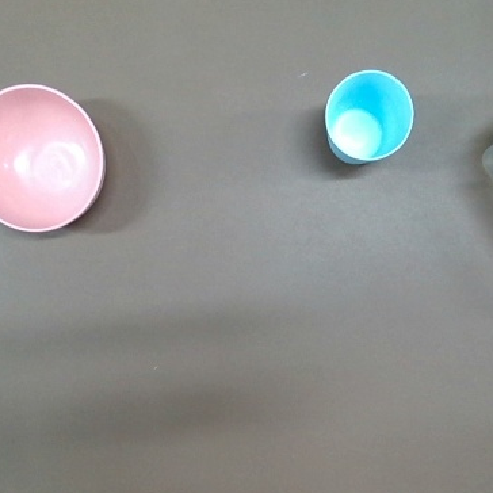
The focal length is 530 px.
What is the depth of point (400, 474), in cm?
57.3
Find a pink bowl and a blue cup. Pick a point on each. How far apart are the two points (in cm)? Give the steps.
Pink bowl: pixel (31, 148), depth ~ 52.0 cm
Blue cup: pixel (369, 107), depth ~ 51.3 cm
Gap across the image ~ 33.7 cm
Depth gap = 52.0 - 51.3 = 0.7 cm
Distance = sqrt(gap across the image**2 + depth gap**2) = sqrt(33.7**2 + 0.7**2) = 33.7 cm
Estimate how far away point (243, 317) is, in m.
0.55
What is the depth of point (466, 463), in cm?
57.0
